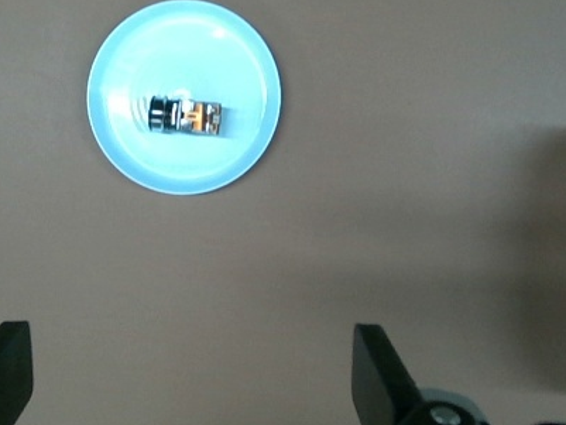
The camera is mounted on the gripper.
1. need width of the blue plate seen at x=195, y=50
18.5 cm
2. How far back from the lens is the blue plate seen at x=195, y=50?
53.5 cm
